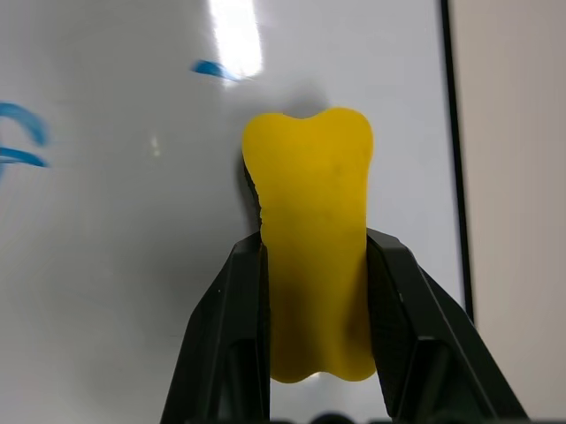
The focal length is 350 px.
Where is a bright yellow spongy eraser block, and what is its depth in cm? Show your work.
Location: (307, 165)
Edge pixels: (307, 118), (313, 372)
Apparent size = √((313 − 307)² + (372 − 118)²) = 254 px
Real size ≈ 6.4 cm
Depth = focal length × real size ÷ apparent size = 350 × 6.4 ÷ 254 = 8.8 cm
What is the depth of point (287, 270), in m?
0.084
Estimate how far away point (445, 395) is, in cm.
6.2
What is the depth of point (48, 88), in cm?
8.9
